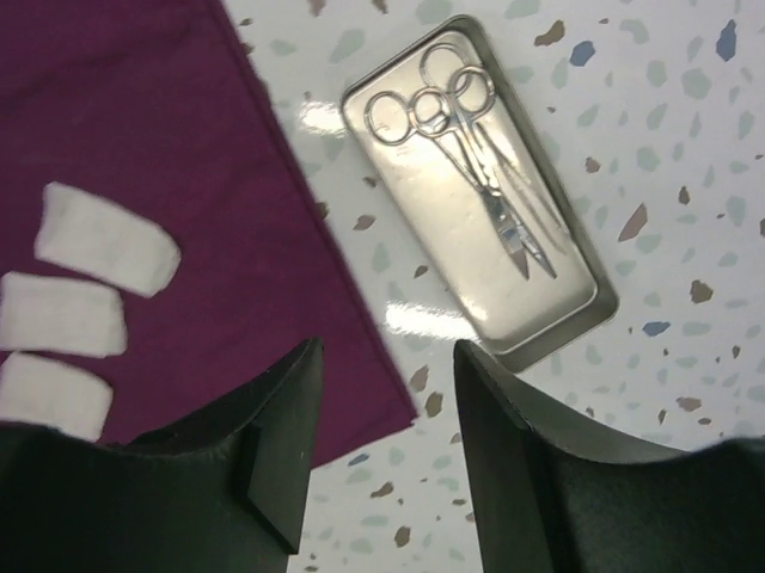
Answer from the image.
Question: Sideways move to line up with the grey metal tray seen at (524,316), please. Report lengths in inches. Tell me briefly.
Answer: 3.6 inches right, roughly.

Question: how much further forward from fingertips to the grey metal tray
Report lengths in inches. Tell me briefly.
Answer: About 4.4 inches along the axis.

